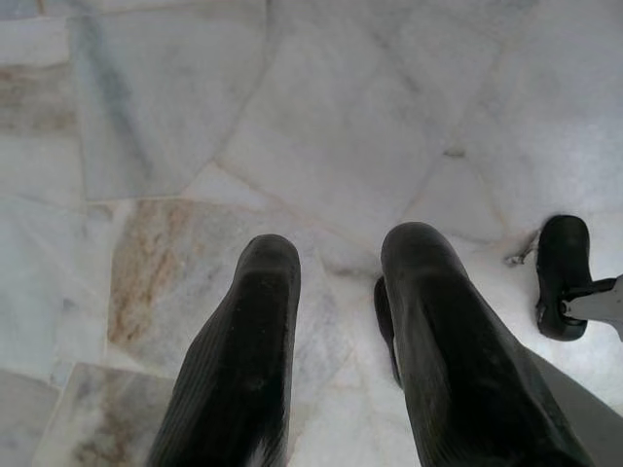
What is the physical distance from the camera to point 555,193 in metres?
0.613

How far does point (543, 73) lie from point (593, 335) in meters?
0.418

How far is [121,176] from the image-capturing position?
0.690m

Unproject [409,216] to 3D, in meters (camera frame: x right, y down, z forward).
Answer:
(0.152, -0.026, 0.635)

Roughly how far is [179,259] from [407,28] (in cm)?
53.4

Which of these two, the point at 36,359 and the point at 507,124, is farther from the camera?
the point at 36,359

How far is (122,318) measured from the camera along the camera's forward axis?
2.298 feet

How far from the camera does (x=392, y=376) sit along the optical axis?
0.653 m

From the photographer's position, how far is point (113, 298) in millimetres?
700

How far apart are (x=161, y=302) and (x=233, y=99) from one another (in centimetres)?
37.0

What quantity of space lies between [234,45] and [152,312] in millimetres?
480

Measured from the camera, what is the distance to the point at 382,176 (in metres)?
0.637

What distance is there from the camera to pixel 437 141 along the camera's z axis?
62.5 centimetres

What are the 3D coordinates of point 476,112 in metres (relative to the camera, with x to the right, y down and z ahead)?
(0.254, -0.189, 0.618)

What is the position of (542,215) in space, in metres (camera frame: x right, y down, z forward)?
(0.358, -0.027, 0.616)

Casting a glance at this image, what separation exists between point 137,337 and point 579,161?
787mm

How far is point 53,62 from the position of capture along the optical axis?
698 millimetres

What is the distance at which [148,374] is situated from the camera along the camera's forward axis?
70.1 cm

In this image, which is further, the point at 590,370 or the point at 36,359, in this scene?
the point at 36,359

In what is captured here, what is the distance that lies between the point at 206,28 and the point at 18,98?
0.368 metres
